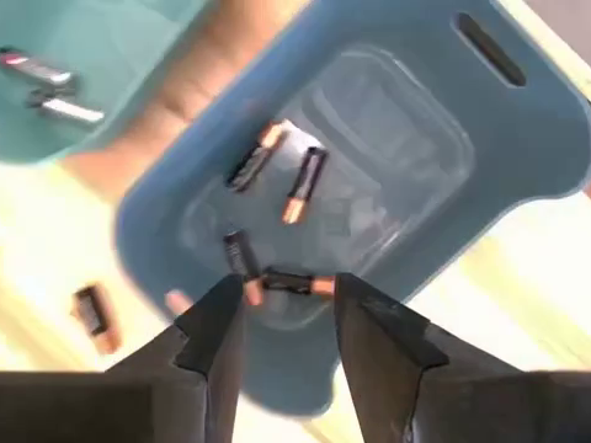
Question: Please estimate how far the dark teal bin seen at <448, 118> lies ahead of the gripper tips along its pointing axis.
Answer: 0.15 m

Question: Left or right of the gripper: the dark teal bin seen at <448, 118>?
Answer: right

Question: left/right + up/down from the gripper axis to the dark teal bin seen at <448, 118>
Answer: right: 0.11 m; up: 0.03 m

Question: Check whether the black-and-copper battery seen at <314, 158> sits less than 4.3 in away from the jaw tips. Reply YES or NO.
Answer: NO

